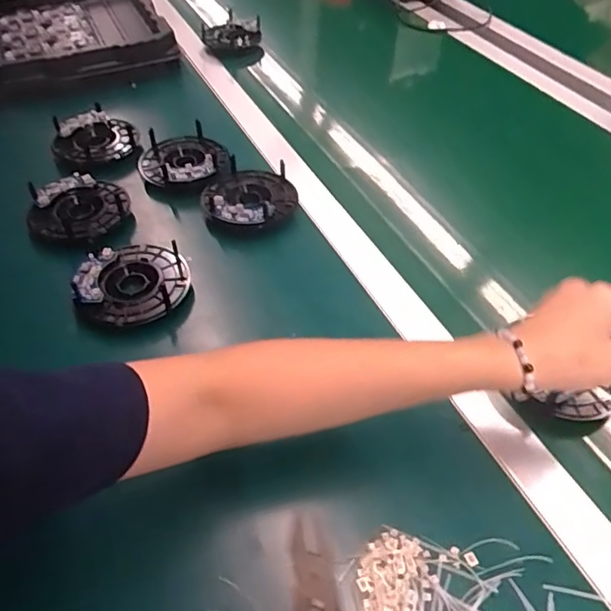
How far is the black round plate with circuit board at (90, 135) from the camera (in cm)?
64.0
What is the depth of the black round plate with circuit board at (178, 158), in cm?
61.6
